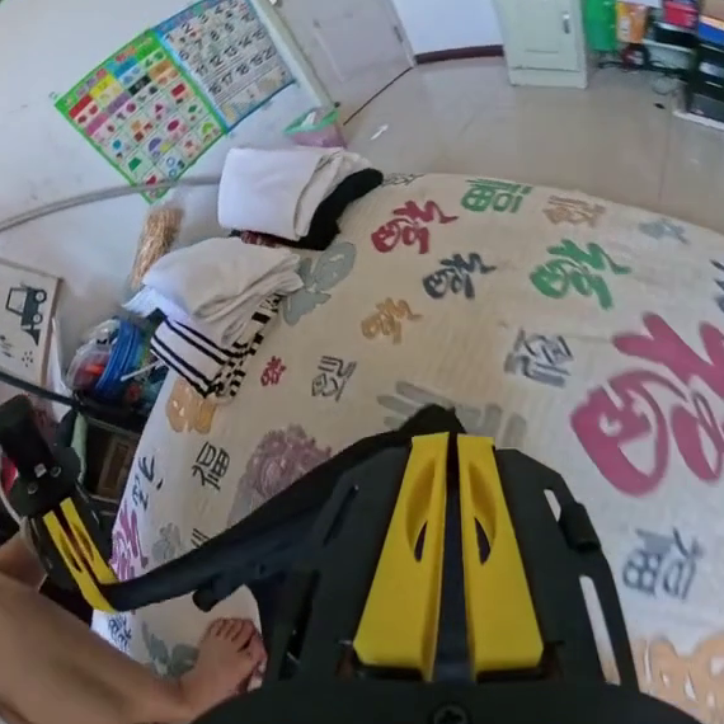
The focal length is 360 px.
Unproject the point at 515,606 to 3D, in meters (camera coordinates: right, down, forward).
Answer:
(0.028, 0.046, 0.053)

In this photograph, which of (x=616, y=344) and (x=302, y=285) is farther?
(x=302, y=285)

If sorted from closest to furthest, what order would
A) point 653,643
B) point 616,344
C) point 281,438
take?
point 653,643
point 616,344
point 281,438

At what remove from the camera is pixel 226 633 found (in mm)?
367

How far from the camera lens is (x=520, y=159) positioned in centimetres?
113.4

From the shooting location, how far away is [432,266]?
0.442 metres

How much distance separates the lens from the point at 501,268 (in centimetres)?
39.5

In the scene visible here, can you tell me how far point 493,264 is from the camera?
0.402m

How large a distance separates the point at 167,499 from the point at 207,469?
0.110m

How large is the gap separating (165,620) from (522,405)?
23.42 inches

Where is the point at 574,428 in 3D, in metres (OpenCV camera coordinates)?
(0.187, 0.053, 0.274)

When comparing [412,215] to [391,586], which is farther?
[412,215]

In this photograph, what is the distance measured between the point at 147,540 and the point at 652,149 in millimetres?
1757

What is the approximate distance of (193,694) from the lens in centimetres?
31.5

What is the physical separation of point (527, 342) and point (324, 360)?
9.41 inches

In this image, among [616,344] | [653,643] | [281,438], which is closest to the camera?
[653,643]

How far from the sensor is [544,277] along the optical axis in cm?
36.4

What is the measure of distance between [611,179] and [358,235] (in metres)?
0.951

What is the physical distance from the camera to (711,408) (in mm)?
219

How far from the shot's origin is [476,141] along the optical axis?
4.240 feet

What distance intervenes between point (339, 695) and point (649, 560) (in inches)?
11.69

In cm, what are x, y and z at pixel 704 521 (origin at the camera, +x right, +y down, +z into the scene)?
(27.8, 11.8, 18.0)
